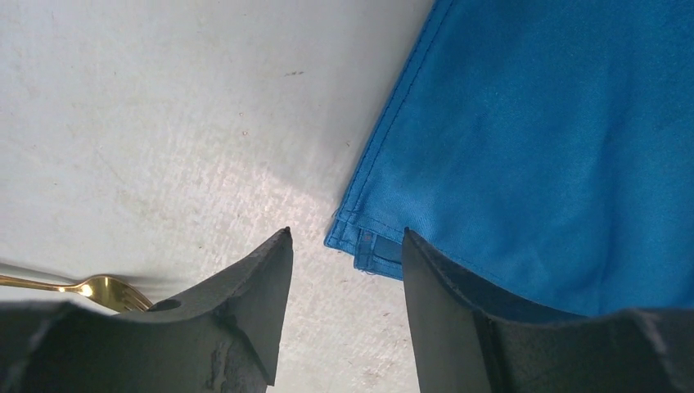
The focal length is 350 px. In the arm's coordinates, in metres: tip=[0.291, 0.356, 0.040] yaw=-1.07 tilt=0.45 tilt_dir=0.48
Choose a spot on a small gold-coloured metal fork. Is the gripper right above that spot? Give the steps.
Small gold-coloured metal fork: at (109, 292)
Spot straight below the gripper: (346, 209)
Offset right in the image ≈ -0.129 m
Offset up in the image ≈ -0.051 m
Image right, in the arm's axes = (cos(yaw), sin(yaw)) = (cos(-1.07), sin(-1.07)) = (0.480, -0.877)
Image up, in the arm's axes = (-sin(yaw), cos(yaw)) = (0.877, 0.480)
Move = offset right * image right + offset up * image up = -0.129 * (0.480, -0.877) + (-0.051) * (0.877, 0.480) = (-0.107, 0.089) m
Target = tip + move = (0.291, 0.356) + (-0.107, 0.089) = (0.184, 0.445) m
Length of the move = sqrt((-0.107)^2 + 0.089^2) = 0.139 m
Lined up (within 0.02 m)? 0.139 >= 0.02, so no
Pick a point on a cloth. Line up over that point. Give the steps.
Cloth: at (529, 157)
Spot straight below the gripper: (346, 209)
Offset right in the image ≈ 0.085 m
Offset up in the image ≈ 0.026 m
Image right, in the arm's axes = (cos(yaw), sin(yaw)) = (cos(-1.07), sin(-1.07)) = (0.480, -0.877)
Image up, in the arm's axes = (-sin(yaw), cos(yaw)) = (0.877, 0.480)
Move = offset right * image right + offset up * image up = 0.085 * (0.480, -0.877) + 0.026 * (0.877, 0.480) = (0.064, -0.062) m
Target = tip + move = (0.291, 0.356) + (0.064, -0.062) = (0.355, 0.294) m
Length of the move = sqrt(0.064^2 + (-0.062)^2) = 0.089 m
Lined up already (within 0.02 m)? 0.089 >= 0.02, so no
